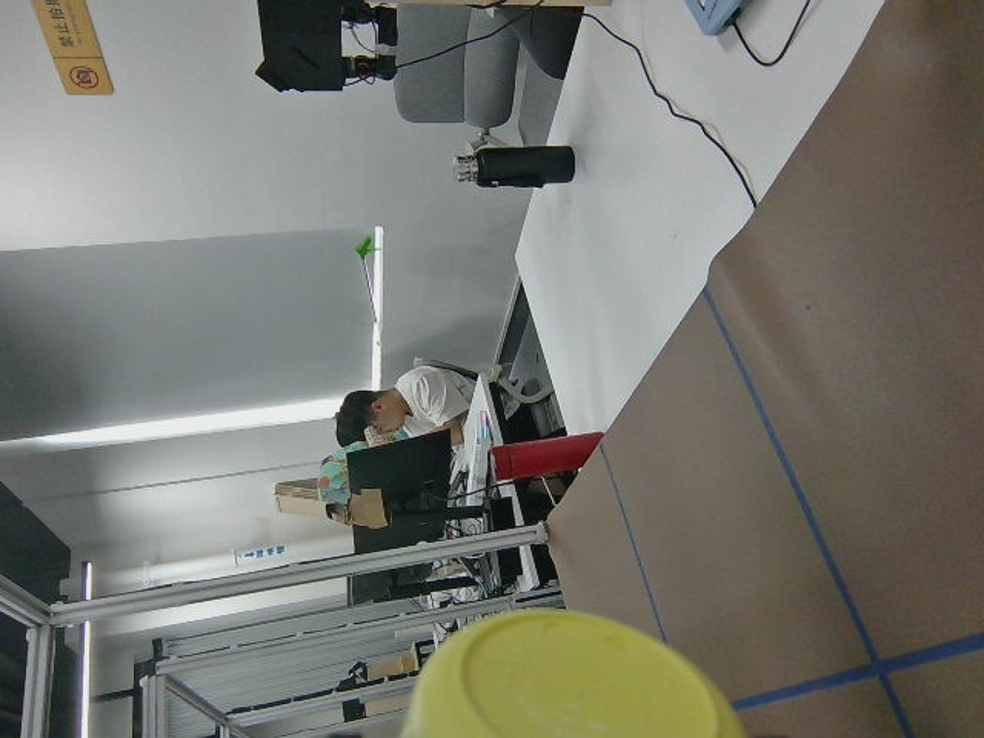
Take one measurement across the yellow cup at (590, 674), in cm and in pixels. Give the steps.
Real size ≈ 6.9 cm
Edges: (422, 674), (701, 674)
Size in pixels = 701 − 422 = 279 px
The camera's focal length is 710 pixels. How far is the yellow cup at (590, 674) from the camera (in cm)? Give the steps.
Distance from the camera = focal length × real size / size in pixels = 710 × 6.9 / 279 = 17.6 cm
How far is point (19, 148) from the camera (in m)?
2.53
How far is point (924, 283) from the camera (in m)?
0.50
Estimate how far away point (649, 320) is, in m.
1.13
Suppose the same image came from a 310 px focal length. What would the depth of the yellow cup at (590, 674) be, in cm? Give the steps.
Distance from the camera = focal length × real size / size in pixels = 310 × 6.9 / 279 = 7.7 cm
